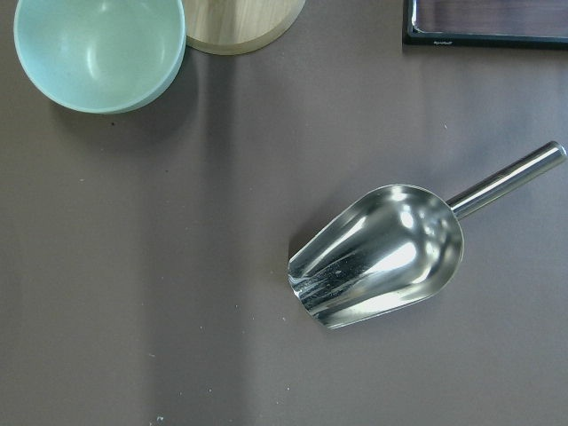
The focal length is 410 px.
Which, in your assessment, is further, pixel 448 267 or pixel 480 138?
pixel 480 138

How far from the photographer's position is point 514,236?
36.4cm

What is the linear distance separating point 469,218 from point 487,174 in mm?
43

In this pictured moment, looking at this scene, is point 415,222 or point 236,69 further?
point 236,69

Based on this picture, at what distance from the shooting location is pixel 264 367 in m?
0.368

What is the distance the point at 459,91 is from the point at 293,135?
15.3 cm

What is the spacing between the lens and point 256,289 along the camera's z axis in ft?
1.211

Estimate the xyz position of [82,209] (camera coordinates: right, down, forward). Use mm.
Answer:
(-185, -2, 373)

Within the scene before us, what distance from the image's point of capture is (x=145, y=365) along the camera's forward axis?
371 millimetres

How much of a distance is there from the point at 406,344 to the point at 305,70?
26.2 cm

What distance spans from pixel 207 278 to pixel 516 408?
299mm

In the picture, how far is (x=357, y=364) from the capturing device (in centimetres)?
36.6

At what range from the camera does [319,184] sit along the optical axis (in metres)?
0.369

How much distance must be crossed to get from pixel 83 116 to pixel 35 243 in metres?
0.124

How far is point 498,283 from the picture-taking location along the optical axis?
364mm

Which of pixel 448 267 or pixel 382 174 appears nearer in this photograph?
pixel 448 267

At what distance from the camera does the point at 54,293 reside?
14.69 inches

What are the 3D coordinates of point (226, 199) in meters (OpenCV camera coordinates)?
(-0.053, -0.011, 0.370)

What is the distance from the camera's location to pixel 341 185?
14.51 inches

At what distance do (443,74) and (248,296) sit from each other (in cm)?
26.5

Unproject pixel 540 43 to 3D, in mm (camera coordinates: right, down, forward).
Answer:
(222, -147, 356)
